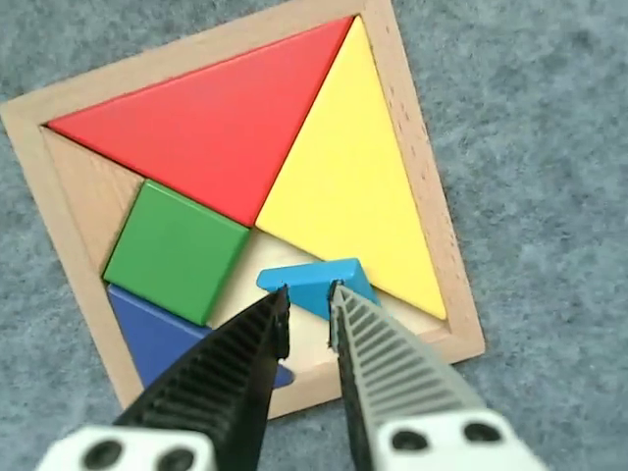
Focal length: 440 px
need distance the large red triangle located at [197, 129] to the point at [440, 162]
0.077 metres
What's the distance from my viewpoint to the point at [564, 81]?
0.138 metres
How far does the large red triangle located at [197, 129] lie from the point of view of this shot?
0.133 metres
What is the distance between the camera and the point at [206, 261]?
0.139 metres
